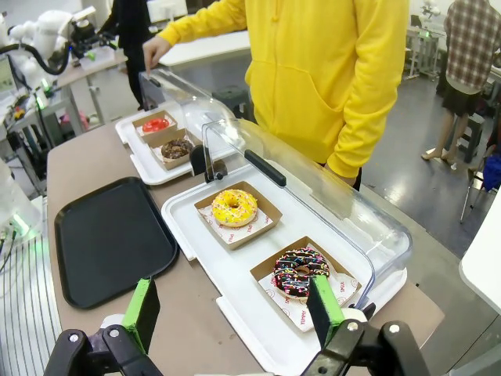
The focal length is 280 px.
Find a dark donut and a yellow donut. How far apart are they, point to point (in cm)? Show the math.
Dark donut: at (307, 260), depth ~ 46.1 cm
Yellow donut: at (233, 207), depth ~ 59.5 cm
Difference across the image ~ 15.5 cm
Depth difference = 59.5 - 46.1 = 13.4 cm
Total distance = sqrt(difference across the image**2 + depth difference**2) = sqrt(15.5**2 + 13.4**2) = 20.5 cm
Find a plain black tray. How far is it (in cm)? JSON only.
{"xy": [115, 240], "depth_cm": 57.6}
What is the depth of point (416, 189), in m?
1.880
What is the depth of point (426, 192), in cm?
184.1
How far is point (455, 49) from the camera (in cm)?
137.7
